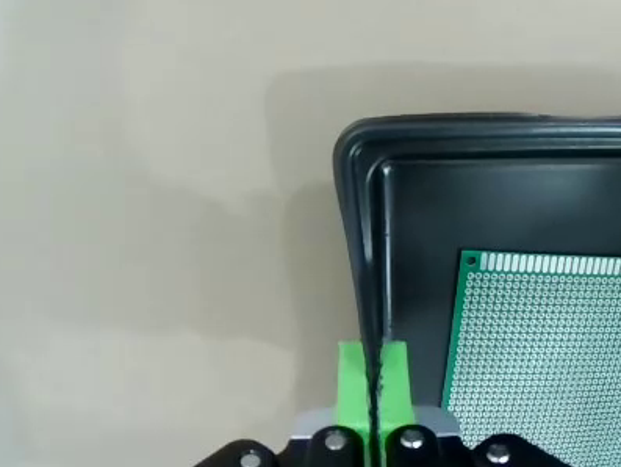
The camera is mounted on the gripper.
Operator: From where this photo was taken, how far away is the spot at pixel column 147, row 289? Measure in inches. A rough figure will do. Write numbers in words.
Robot: seven inches
Operator: I want to know how far the spot at pixel column 373, row 146 is from the camera. Measure in inches. A rough figure will do. Write numbers in words.
Robot: five inches
Operator: Quick one: the spot at pixel column 46, row 456 or the spot at pixel column 355, row 115, which is farther out from the camera?
Robot: the spot at pixel column 46, row 456
